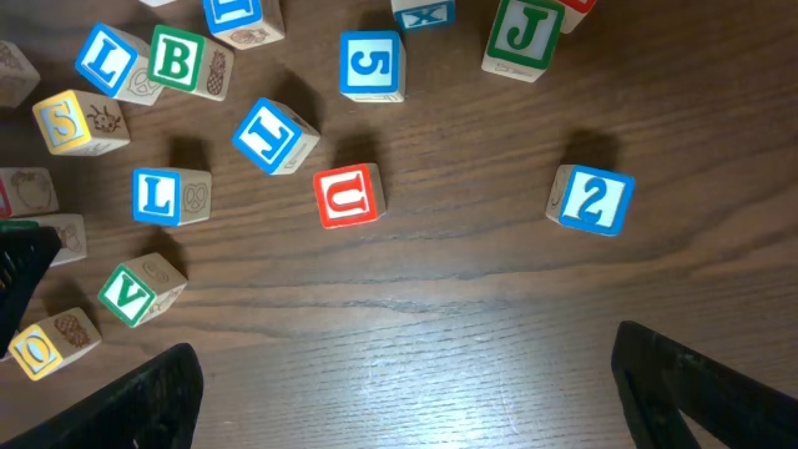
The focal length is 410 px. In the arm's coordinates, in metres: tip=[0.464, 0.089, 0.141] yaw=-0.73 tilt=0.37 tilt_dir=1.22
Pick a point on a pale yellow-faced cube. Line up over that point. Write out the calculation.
Pale yellow-faced cube: pixel (79, 116)
Where the gripper would land: (431, 261)
Offset right in the image ≈ -0.199 m
Offset up in the image ≈ 0.083 m
Image right, in the arm's axes = (cos(yaw), sin(yaw)) = (cos(-0.73), sin(-0.73)) = (0.745, -0.667)
Image up, in the arm's axes = (-sin(yaw), cos(yaw)) = (0.667, 0.745)
Move = offset right × image right + offset up × image up = -0.199 × (0.745, -0.667) + 0.083 × (0.667, 0.745) = (-0.093, 0.195) m
Goal = tip + move = (0.464, 0.089) + (-0.093, 0.195) = (0.371, 0.284) m
Length of the move = √((-0.093)² + 0.195²) = 0.216 m
Lined up before moving (within 0.02 m)? 0.216 ≥ 0.02, so no
